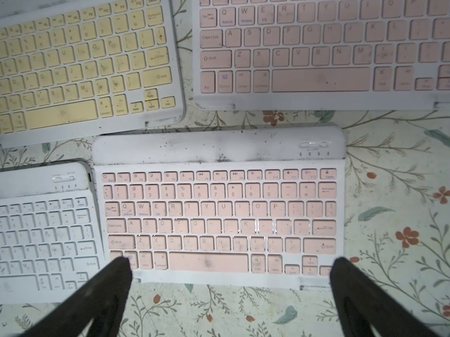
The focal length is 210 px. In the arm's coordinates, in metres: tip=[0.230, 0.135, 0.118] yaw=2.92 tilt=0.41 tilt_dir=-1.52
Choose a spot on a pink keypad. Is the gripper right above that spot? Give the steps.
Pink keypad: pixel (219, 216)
Going straight down, the gripper lands at: (248, 199)
Offset right in the picture ≈ -0.030 m
Offset up in the picture ≈ -0.018 m
Picture right, in the arm's axes = (cos(yaw), sin(yaw)) = (cos(2.92), sin(2.92)) = (-0.976, 0.220)
Picture up, in the arm's axes = (-sin(yaw), cos(yaw)) = (-0.220, -0.976)
Move = offset right × picture right + offset up × picture up = -0.030 × (-0.976, 0.220) + (-0.018) × (-0.220, -0.976) = (0.033, 0.011) m
Target = tip + move = (0.230, 0.135) + (0.033, 0.011) = (0.263, 0.146) m
Distance to move = √(0.033² + 0.011²) = 0.035 m
Lined up (within 0.02 m)? 0.035 ≥ 0.02, so no
